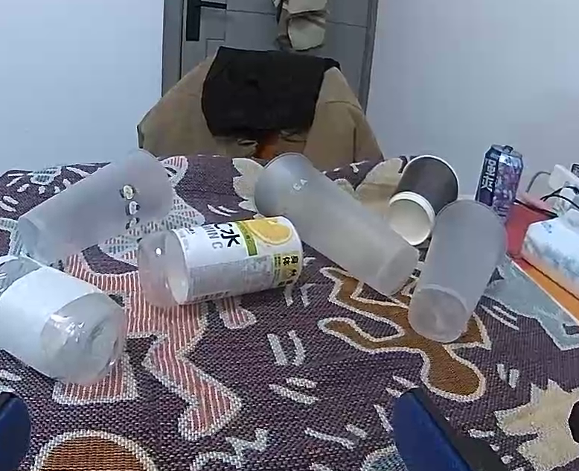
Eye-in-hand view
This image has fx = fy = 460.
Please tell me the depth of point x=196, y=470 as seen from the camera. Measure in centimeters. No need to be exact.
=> 23 centimetres
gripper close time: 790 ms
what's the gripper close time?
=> 790 ms
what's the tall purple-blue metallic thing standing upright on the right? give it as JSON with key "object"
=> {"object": "drink can"}
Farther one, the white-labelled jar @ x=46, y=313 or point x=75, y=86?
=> point x=75, y=86
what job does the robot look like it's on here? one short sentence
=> It looks like it's picking up or sorting empty cups and bottles from a cloth-covered surface.
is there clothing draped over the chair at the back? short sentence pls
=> Yes, there are brown and black garments draped over it.
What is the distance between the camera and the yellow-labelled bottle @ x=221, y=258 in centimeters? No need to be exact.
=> 36 centimetres
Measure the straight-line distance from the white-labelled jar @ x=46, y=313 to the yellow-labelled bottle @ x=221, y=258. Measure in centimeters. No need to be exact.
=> 15 centimetres
